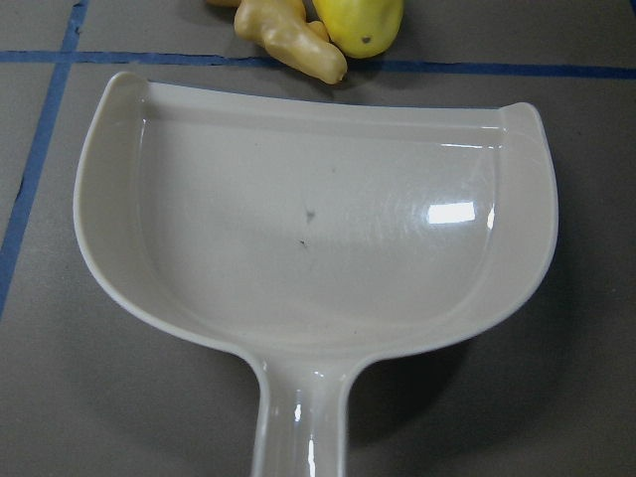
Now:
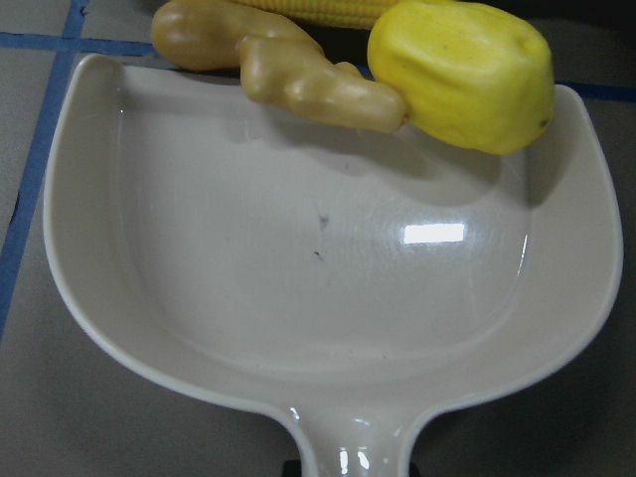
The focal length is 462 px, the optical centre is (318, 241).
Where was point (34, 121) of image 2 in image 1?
[36, 119]
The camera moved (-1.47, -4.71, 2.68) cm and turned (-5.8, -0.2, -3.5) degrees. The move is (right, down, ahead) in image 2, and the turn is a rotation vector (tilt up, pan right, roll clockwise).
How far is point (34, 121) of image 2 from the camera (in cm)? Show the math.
Same point in image 1: (36, 119)
Lens distortion: small
Corrected for the turn = (36, 119) rotated by (5.8, 0.2, 3.5) degrees = (38, 50)
Parallax in y = 50 - 121 = -71 px
Pixels from centre = 50 - 241 = -191 px
Depth = (focal length · move down - pixels from centre · move ahead) / parallax = (462 · (-4.71) - (-191) · 2.68) / (-71) = (-2176.02 - (-511.88)) / (-71) = -1664.14 / (-71) = 23.4 cm
